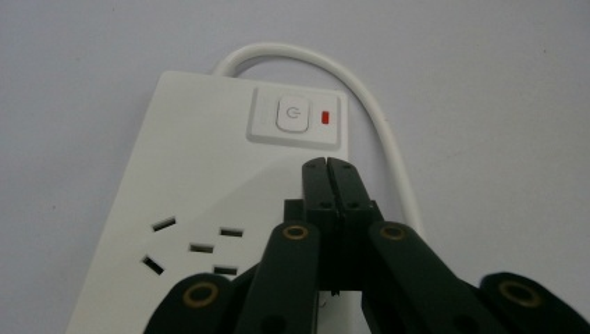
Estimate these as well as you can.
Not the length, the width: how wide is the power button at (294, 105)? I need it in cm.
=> 1.3 cm
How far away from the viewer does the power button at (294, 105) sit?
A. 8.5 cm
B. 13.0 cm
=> B.
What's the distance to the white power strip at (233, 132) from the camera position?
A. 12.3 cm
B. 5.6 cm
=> A.
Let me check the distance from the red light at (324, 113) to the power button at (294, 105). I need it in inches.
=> 0.5 in
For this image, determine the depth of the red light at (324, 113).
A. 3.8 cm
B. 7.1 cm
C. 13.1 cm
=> C.
